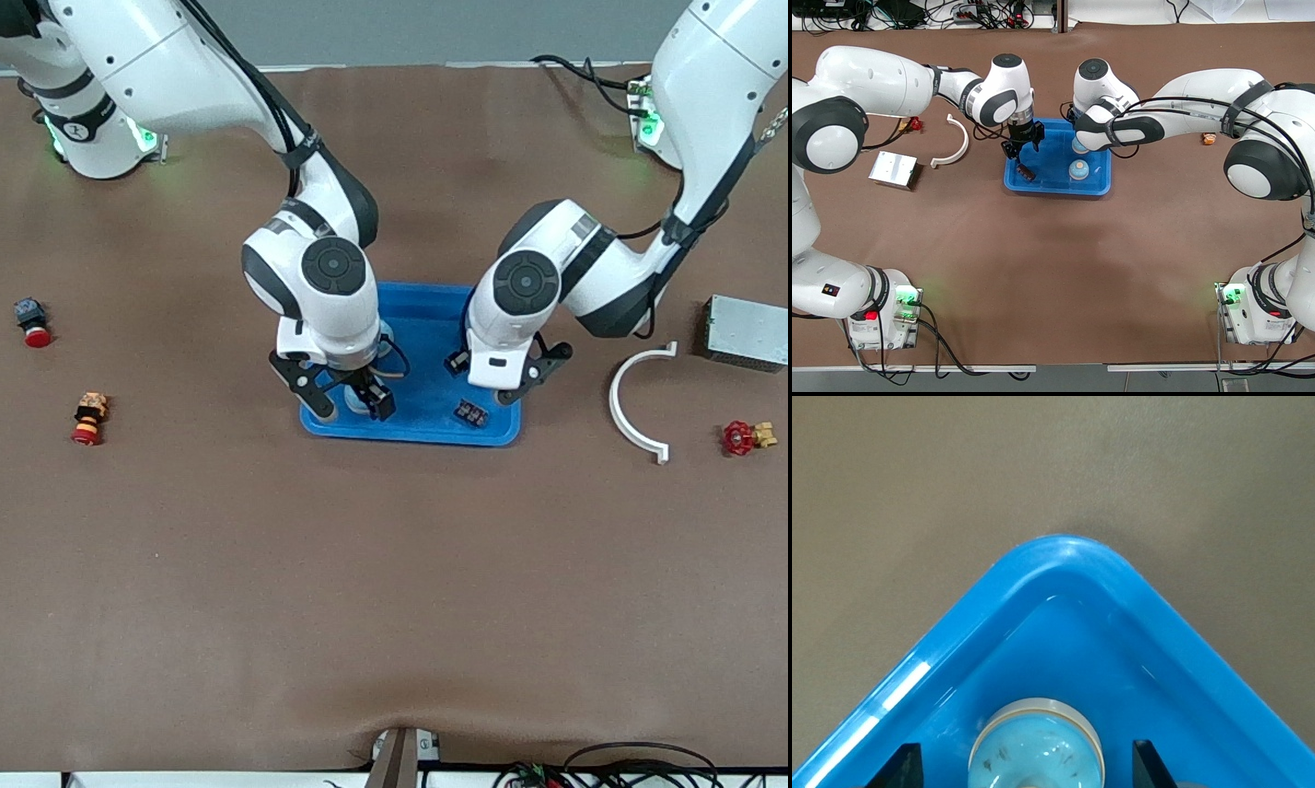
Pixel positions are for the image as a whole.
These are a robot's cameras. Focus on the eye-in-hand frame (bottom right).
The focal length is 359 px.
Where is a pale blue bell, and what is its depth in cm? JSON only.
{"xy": [1037, 768], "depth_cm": 14.2}
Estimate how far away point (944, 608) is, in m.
0.177
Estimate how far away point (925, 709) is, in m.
0.167
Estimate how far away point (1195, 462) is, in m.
0.168
